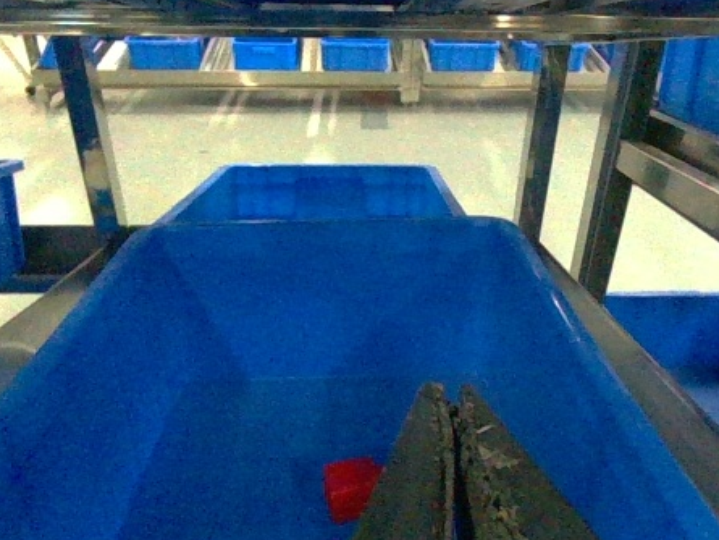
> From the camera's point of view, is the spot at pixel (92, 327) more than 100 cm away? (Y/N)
N
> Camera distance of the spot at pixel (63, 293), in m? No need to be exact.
0.80 m
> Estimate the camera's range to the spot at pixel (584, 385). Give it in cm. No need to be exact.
36 cm
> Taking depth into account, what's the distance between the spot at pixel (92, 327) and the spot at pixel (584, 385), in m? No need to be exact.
0.31 m
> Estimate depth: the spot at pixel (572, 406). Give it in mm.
378 mm
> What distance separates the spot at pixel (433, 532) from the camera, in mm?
68 mm
